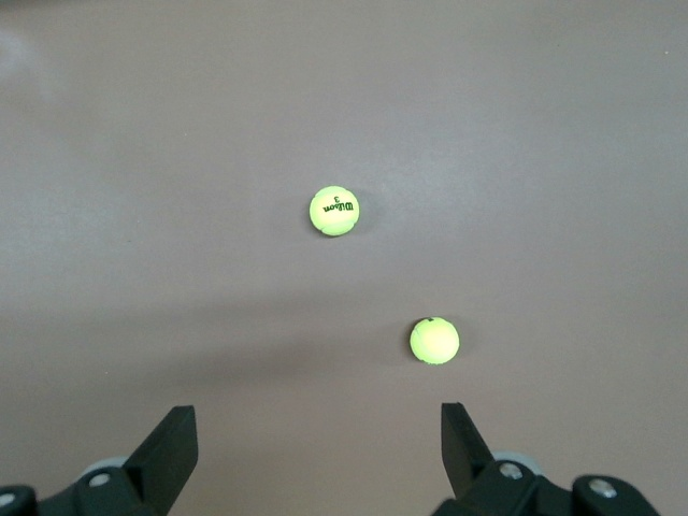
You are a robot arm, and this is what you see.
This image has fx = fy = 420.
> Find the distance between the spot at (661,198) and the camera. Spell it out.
twenty-four inches
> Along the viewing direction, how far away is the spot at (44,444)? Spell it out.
twenty-five inches
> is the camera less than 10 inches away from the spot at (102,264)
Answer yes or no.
no
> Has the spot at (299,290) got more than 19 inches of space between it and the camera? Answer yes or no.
yes
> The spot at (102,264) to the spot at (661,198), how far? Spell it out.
thirty-three inches
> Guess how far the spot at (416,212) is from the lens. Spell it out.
twenty-four inches
